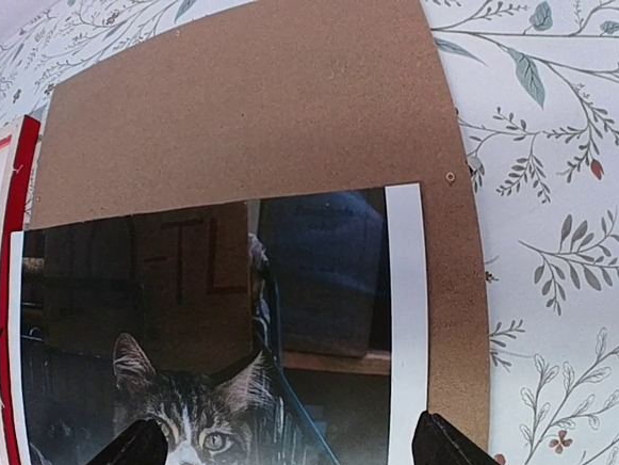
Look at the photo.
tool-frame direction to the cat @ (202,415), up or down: down
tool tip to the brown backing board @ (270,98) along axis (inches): 6
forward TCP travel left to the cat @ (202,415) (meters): 0.06
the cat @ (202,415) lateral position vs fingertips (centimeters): left by 4
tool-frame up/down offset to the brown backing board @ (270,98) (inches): up by 3
